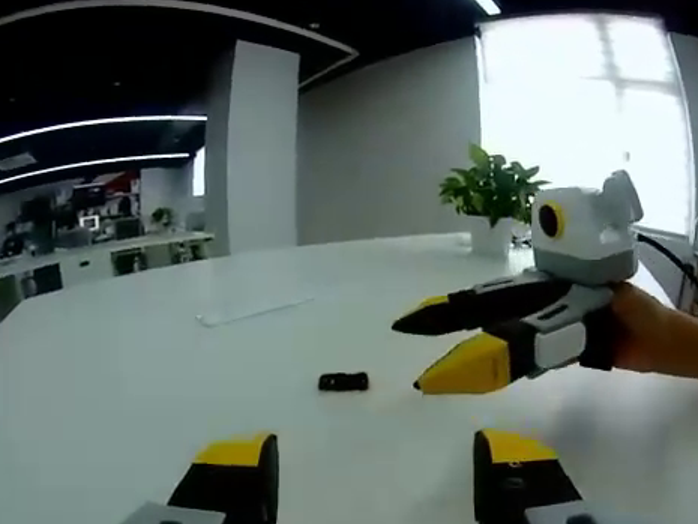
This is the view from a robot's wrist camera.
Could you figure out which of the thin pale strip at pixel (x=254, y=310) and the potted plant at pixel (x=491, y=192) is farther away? The potted plant
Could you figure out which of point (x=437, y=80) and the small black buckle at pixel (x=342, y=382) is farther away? Point (x=437, y=80)
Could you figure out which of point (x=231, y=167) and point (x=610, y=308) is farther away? Point (x=231, y=167)
